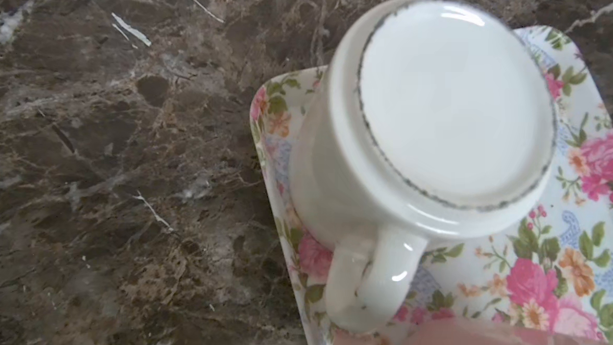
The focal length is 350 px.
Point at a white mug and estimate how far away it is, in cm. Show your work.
Position in the image: (421, 152)
Edge pixels: (332, 58), (470, 237)
Span in the image = √((470 − 332)² + (237 − 58)²) = 226 px
Physical span ≈ 6.8 cm
Depth = focal length × physical span / span in the image = 350 × 6.8 / 226 = 10.5 cm
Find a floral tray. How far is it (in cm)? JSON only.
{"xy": [581, 274], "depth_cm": 19.9}
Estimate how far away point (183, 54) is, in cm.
19.3
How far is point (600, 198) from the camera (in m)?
0.214
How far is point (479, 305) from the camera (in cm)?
18.5
